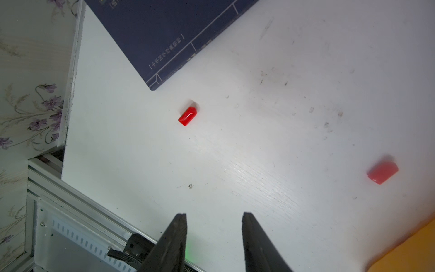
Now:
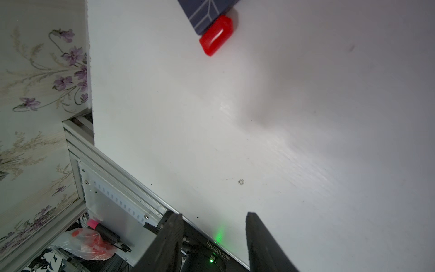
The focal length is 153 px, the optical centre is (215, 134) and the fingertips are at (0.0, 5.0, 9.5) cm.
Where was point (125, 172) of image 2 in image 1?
[91, 201]
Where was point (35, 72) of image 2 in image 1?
[16, 116]
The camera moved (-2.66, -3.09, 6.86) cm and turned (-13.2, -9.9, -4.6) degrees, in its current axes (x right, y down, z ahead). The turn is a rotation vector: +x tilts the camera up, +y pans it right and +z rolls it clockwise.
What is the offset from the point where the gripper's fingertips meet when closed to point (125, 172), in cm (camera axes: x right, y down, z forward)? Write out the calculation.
Match in image 1: (91, 201)
Lens distortion: small, but non-square pixels can throw off triangulation
Depth: about 24.3 cm
Right of the camera: about -14.3 cm
Down from the camera: about 5.7 cm
Offset = (right, down, depth) - fingertips = (-14.3, 5.7, 24.3) - (0.0, 5.0, 9.5) = (-14.3, 0.7, 14.8) cm
If I closed now, would that point be between the fingertips? no
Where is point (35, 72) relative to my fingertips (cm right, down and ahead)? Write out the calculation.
Match in image 1: (16, 116)
Lens distortion: small
Without the rotation = (16, 116) rotated by (13.2, 9.9, 4.6) degrees = (69, 72)
Parallax in x = 69 - 35 = 34 px
Pixels from centre = 69 - 215 = -146 px
Depth = (focal length * move right - pixels from centre * move ahead) / parallax = (153 * (-2.66) - (-146) * 6.86) / 34 = (-406.98 - (-1001.56)) / 34 = 594.58 / 34 = 17.5 cm
Right of the camera: about -20.7 cm
Down from the camera: about -6.6 cm
Offset = (right, down, depth) - fingertips = (-20.7, -6.6, 17.5) - (0.0, 5.0, 9.5) = (-20.7, -11.6, 8.0) cm
If I closed now, would that point be between the fingertips? no
